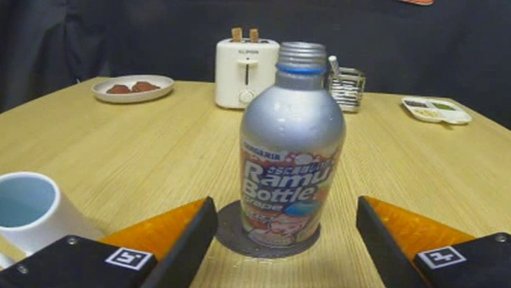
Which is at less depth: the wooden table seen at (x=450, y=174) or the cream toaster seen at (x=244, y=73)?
The closer one is the wooden table.

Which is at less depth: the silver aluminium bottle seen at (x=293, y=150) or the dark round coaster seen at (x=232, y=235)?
The closer one is the silver aluminium bottle.

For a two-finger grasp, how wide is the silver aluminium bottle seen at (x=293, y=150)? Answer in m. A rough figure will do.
Close to 0.06m.

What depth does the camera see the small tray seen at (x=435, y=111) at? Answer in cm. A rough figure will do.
That's 53cm.

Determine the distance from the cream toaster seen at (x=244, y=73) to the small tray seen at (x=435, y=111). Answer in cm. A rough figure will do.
41cm or so.

